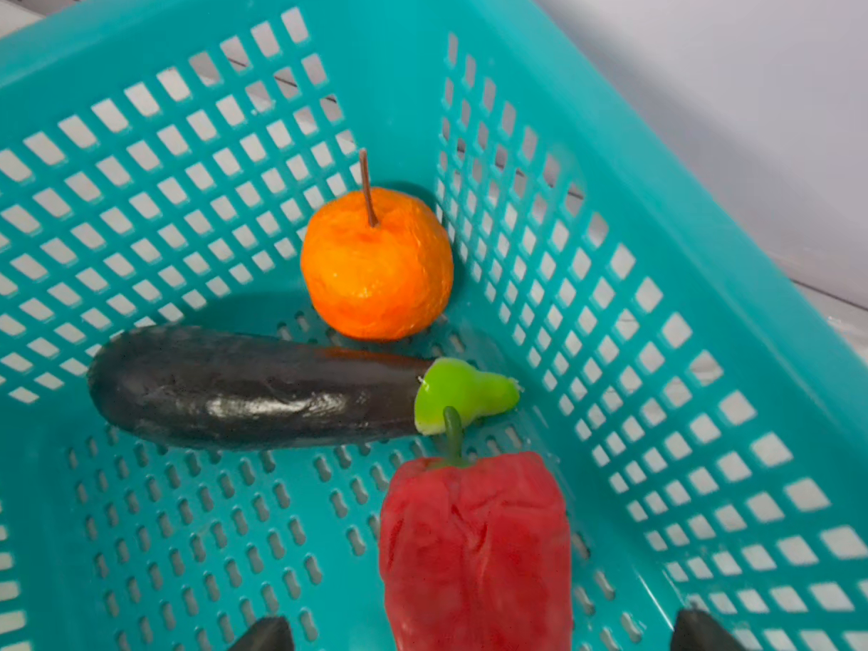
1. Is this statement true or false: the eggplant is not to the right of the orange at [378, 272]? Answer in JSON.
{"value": "true"}
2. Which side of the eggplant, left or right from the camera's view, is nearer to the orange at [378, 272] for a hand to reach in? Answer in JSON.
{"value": "right"}
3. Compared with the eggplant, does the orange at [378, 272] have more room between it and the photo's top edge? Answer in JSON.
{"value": "no"}
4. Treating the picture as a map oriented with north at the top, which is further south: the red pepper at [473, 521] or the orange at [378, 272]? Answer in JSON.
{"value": "the red pepper"}
